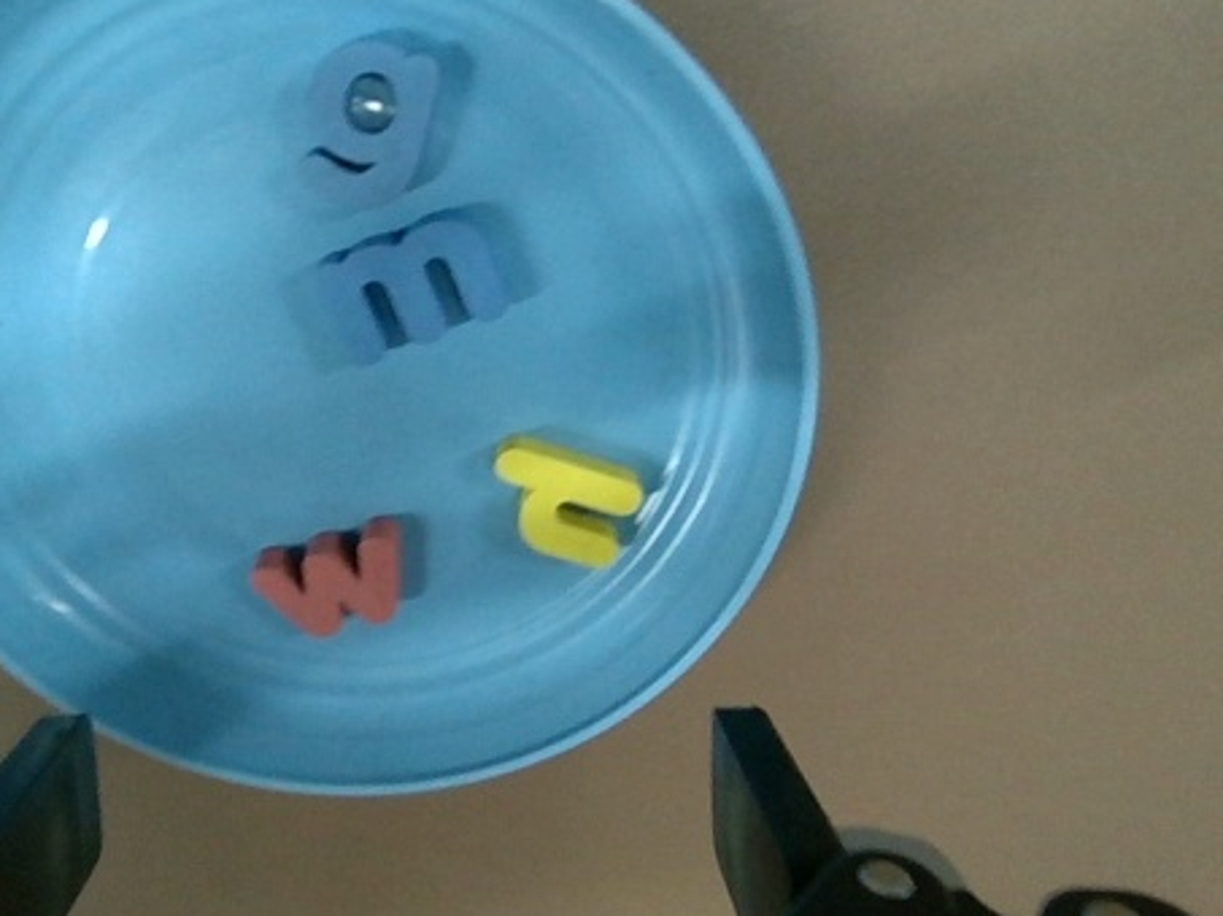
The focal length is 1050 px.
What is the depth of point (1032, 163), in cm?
20.8
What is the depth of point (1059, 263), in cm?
21.5
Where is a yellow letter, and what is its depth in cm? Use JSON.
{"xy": [568, 495], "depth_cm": 22.8}
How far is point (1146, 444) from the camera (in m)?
0.230
